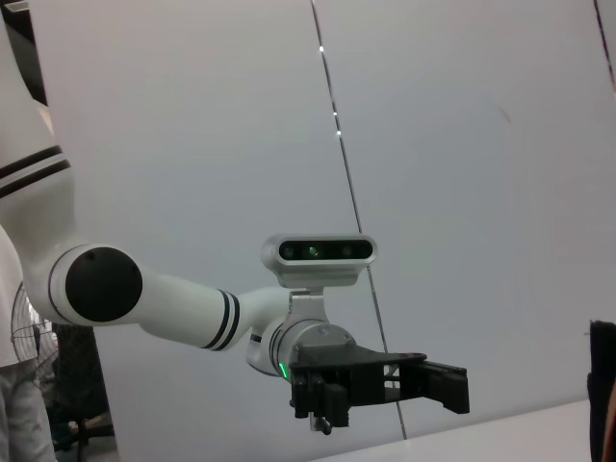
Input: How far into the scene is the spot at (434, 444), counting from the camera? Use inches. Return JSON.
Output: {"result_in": 31.6}
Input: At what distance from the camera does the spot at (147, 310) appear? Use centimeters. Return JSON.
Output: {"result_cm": 50.4}
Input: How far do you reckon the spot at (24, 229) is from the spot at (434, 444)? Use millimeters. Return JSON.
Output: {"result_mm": 586}
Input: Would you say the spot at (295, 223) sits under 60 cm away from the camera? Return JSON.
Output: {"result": false}
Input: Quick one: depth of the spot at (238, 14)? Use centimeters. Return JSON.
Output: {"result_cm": 82.9}
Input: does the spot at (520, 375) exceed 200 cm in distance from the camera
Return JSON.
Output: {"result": false}
